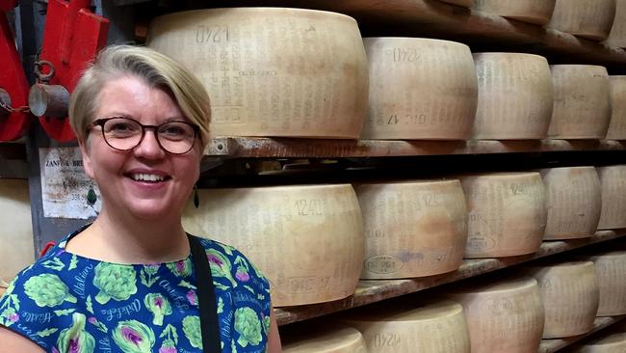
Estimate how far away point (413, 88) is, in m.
1.620
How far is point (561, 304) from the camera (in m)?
2.266
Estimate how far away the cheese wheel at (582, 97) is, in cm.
224.2
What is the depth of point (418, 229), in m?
1.643
